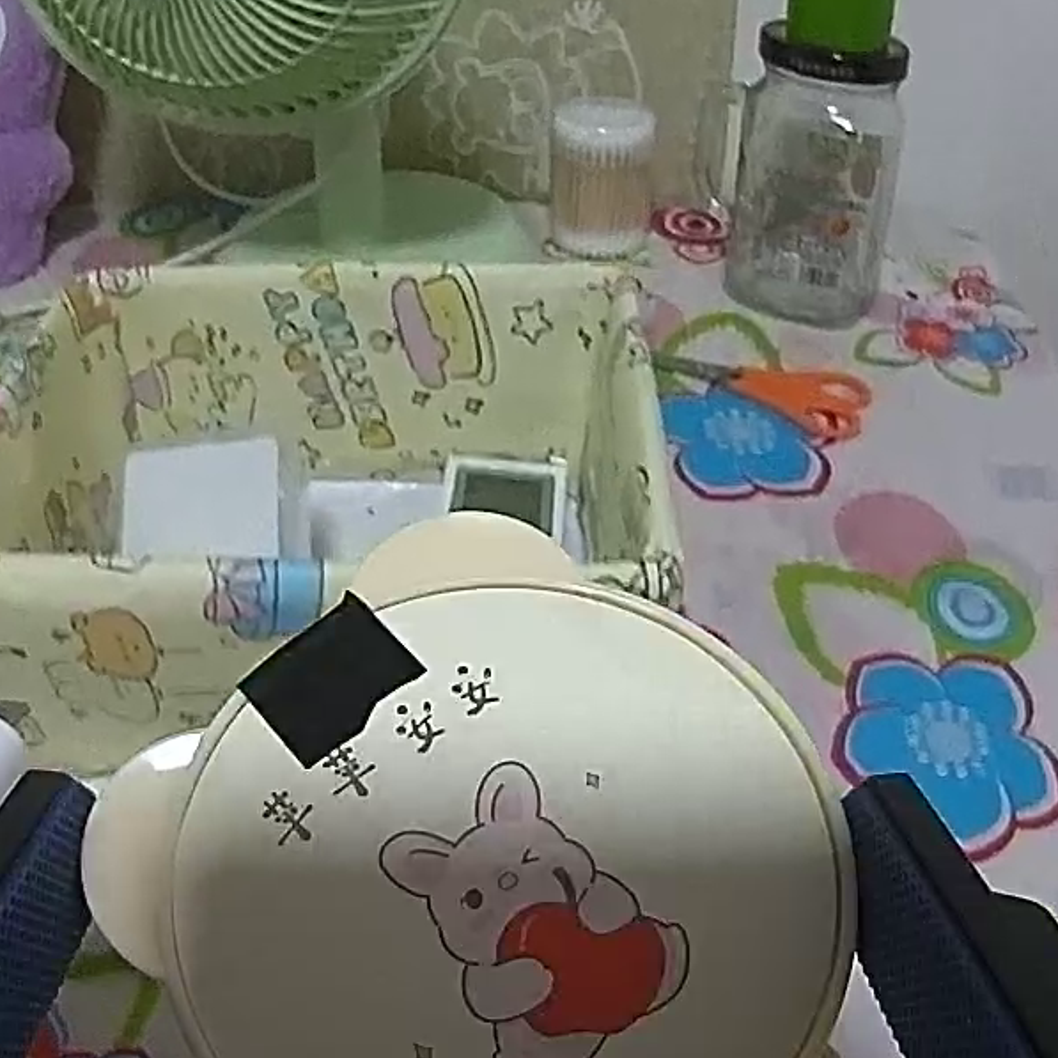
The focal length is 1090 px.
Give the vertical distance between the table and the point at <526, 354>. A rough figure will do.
Approximately 7 centimeters
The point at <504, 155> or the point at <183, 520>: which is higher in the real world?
The point at <183, 520>
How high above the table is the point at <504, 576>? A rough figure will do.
Approximately 18 centimeters
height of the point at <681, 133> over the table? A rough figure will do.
Approximately 4 centimeters
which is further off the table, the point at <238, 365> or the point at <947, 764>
The point at <238, 365>
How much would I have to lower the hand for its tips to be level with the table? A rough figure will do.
Approximately 16 centimeters
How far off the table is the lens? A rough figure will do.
Approximately 27 centimeters
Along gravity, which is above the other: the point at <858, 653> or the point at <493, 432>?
The point at <493, 432>
